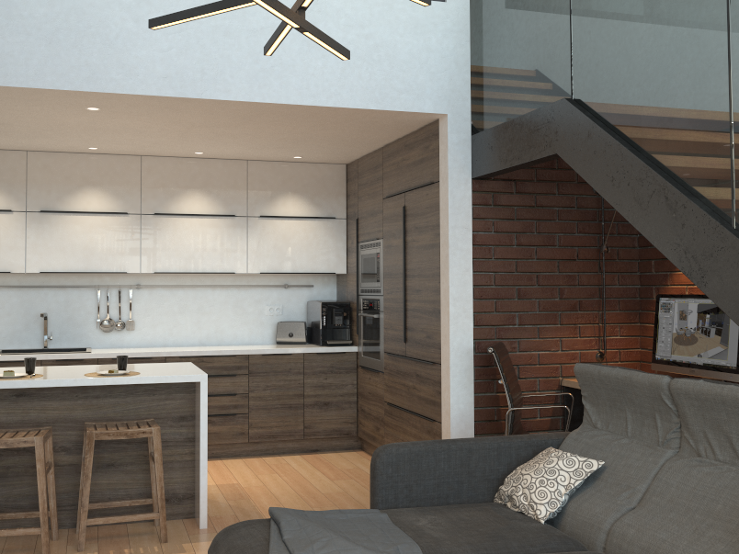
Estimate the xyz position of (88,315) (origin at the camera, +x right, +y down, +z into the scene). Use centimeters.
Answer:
(-230, 32, 659)

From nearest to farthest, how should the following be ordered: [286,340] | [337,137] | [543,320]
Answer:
1. [543,320]
2. [337,137]
3. [286,340]

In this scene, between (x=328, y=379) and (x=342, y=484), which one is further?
(x=328, y=379)

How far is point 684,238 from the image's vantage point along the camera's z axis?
129 inches

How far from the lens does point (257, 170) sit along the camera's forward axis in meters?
6.74

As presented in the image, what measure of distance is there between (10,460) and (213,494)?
1344mm

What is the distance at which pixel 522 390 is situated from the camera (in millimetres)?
5166

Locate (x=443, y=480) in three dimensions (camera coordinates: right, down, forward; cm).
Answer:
(32, 88, 356)

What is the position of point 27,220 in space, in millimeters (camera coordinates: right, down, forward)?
(-2631, -430, 6150)

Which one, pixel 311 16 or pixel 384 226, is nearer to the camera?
pixel 311 16

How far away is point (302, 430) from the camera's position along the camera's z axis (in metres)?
6.56

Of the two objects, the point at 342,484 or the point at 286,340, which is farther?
the point at 286,340

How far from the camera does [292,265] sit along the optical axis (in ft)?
22.4

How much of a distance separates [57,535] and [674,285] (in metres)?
3.88

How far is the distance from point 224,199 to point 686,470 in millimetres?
4516

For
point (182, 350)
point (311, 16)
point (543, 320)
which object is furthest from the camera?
point (182, 350)

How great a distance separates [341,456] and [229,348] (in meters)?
1.23

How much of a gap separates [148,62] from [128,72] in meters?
0.13

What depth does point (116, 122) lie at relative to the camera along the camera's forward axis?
517cm

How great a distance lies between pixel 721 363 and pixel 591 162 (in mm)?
1470

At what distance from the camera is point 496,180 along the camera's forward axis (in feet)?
16.9

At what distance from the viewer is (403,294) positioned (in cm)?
571

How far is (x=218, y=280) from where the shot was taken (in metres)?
6.94
